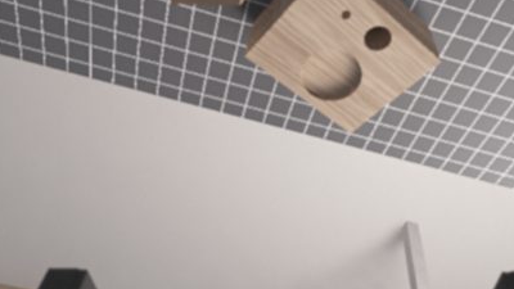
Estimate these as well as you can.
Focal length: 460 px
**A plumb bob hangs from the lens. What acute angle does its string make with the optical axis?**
42°

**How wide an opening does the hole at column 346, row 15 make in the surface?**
0.007m

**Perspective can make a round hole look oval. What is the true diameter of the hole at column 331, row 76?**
0.047m

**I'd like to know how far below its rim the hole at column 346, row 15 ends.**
0.005m

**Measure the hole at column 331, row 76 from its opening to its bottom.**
0.007m

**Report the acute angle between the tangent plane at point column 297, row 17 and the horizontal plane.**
0°

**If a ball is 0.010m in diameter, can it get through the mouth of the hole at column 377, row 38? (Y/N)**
Y

